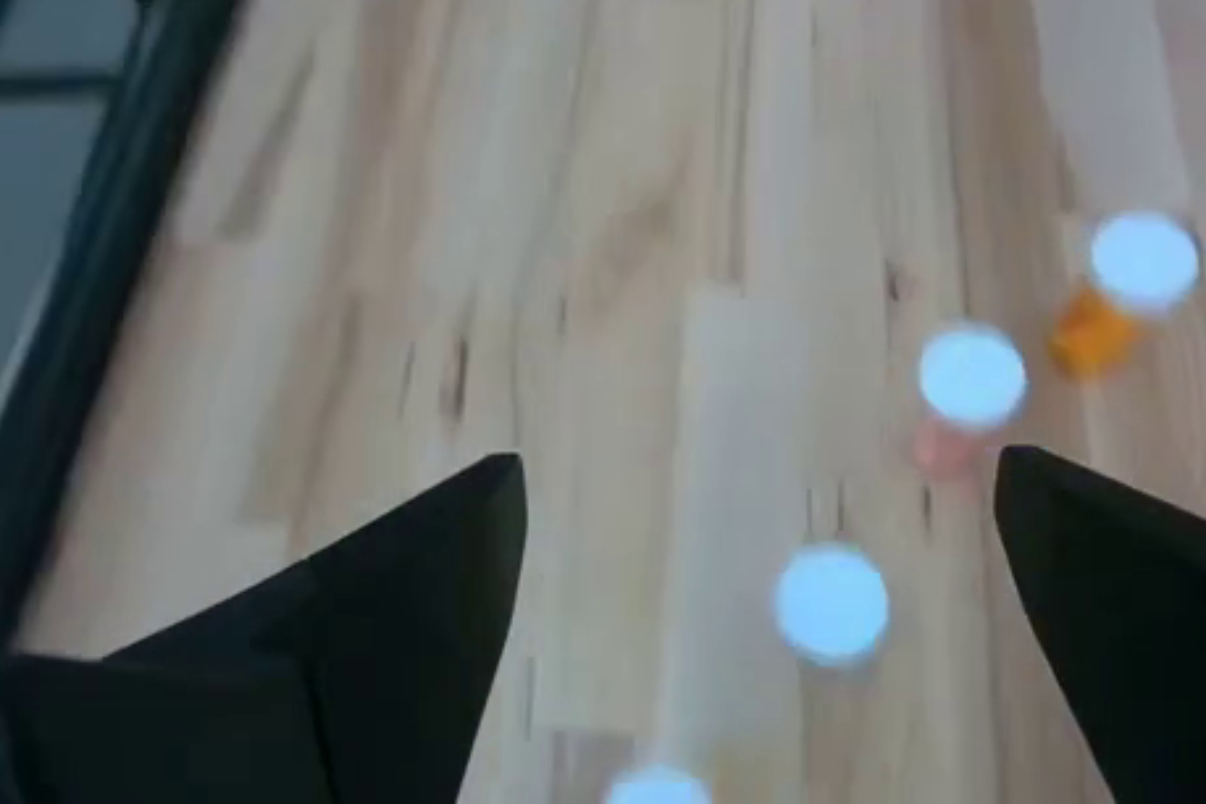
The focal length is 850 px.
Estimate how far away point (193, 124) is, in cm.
38.3
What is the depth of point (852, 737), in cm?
24.3
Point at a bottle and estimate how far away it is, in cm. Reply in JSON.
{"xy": [1146, 261], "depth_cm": 22.1}
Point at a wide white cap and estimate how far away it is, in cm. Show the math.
Pixel: (970, 358)
Endpoints: (920, 377), (1026, 377)
Apparent size = 1026 − 920 = 106 px
True size ≈ 2.6 cm
Distance = focal length × true size / apparent size = 850 × 2.6 / 106 = 20.8 cm
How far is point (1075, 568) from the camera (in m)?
0.087
